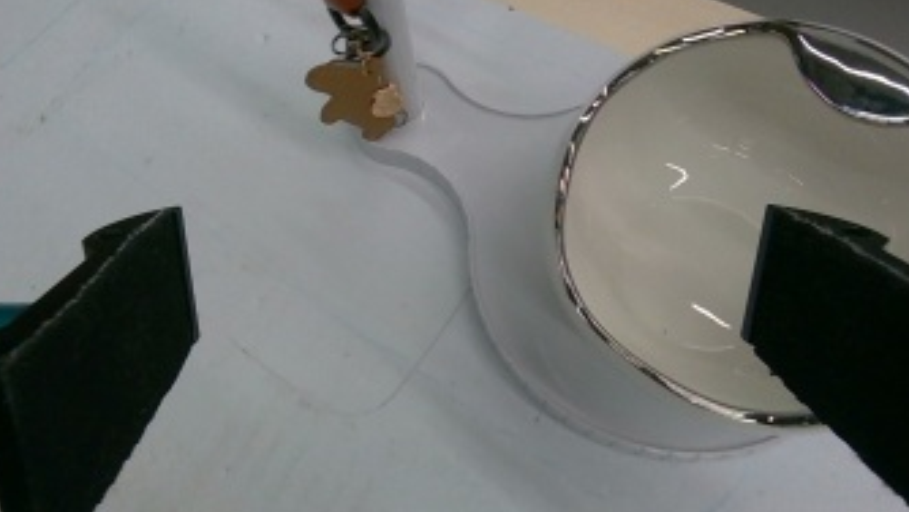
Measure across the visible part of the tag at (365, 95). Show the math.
True size: about 3.7 cm
Edge pixels: (322, 113), (392, 84)
Size in pixels = sqrt((392 - 322)^2 + (113 - 84)^2) = 76 px
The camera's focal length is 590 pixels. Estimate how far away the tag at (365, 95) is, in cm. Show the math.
Depth = focal length * true size / size in pixels = 590 * 3.7 / 76 = 28.7 cm
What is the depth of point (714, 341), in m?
0.240
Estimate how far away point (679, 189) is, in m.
0.240
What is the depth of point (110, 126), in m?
0.347
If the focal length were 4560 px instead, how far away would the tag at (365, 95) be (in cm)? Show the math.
Depth = focal length * true size / size in pixels = 4560 * 3.7 / 76 = 222.0 cm
